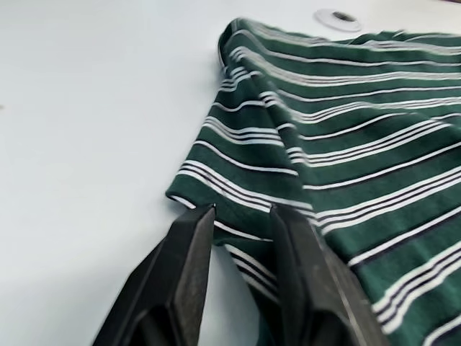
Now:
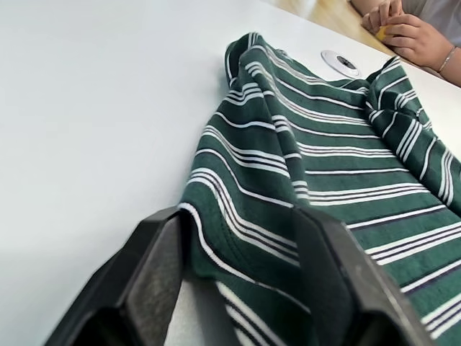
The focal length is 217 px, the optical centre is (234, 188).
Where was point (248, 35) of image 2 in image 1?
[231, 23]
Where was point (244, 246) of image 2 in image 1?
[250, 212]
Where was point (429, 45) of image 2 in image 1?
out of view
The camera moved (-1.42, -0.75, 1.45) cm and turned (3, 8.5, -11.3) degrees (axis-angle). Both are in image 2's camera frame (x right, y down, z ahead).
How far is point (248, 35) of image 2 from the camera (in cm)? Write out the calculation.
Match in image 1: (231, 23)
Lens distortion: small
Corrected for the turn = (231, 23) rotated by (-3, -8.5, 11.3) degrees = (230, 39)
Disparity in x = 230 − 248 = -18 px
Pixels from centre = 230 − 234 = -4 px
Depth = (focal length × move right − pixels from centre × move ahead) / disparity = (217 × (-1.42) − (-4) × 1.45) / (-18) = (-308.14 − (-5.8)) / (-18) = -302.34 / (-18) = 16.8 cm
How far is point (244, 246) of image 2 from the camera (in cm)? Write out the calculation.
Match in image 1: (250, 212)
Lens distortion: small
Corrected for the turn = (250, 212) rotated by (-3, -8.5, 11.3) degrees = (212, 223)
Disparity in x = 212 − 244 = -32 px
Pixels from centre = 212 − 234 = -22 px
Depth = (focal length × move right − pixels from centre × move ahead) / disparity = (217 × (-1.42) − (-22) × 1.45) / (-32) = (-308.14 − (-31.9)) / (-32) = -276.24 / (-32) = 8.6 cm
